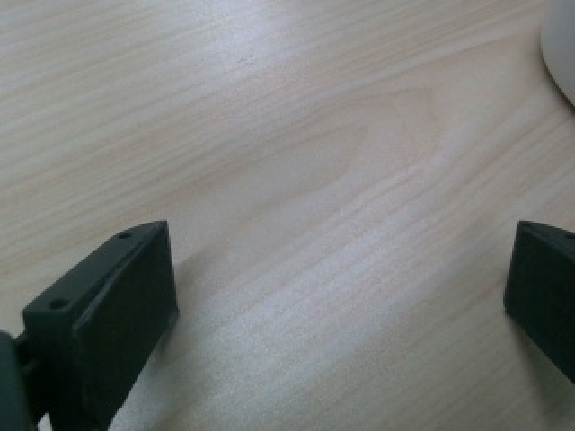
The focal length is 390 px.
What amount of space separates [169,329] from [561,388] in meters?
0.100

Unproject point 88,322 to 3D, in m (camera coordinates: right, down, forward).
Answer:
(-0.031, 0.017, 0.061)

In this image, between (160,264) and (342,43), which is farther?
(342,43)

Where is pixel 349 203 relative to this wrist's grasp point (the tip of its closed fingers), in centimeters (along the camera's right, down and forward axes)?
(0.6, -1.1, 0.6)

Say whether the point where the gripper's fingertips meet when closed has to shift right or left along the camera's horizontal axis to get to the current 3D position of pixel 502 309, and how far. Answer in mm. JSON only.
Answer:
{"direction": "right", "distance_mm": 45}

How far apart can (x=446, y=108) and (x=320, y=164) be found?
0.051 meters

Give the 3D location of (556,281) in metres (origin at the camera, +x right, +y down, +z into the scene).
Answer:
(0.052, 0.013, 0.074)

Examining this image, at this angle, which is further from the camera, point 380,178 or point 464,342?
point 380,178

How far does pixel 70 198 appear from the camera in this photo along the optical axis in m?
0.123

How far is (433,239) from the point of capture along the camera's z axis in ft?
0.370

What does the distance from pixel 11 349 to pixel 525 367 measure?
10.9cm

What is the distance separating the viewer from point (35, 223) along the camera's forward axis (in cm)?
11.9

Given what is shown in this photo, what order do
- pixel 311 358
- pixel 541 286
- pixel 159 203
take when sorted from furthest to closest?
pixel 159 203, pixel 311 358, pixel 541 286

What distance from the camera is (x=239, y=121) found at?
0.136 metres

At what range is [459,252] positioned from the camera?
111 mm

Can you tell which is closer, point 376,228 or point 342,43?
point 376,228

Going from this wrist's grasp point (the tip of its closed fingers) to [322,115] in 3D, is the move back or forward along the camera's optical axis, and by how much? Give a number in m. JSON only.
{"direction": "forward", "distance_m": 0.023}

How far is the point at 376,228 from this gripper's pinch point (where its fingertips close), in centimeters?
1.4

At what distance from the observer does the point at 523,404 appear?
0.302 feet

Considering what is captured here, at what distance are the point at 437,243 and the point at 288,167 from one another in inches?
2.02

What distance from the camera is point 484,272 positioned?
10.8 cm

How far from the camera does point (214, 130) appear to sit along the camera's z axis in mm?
134

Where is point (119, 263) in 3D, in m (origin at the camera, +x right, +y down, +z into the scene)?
(-0.031, 0.009, 0.072)

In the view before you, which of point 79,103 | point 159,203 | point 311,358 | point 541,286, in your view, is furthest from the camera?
point 79,103

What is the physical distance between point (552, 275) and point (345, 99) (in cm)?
9.0

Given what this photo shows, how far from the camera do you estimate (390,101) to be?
0.138 m
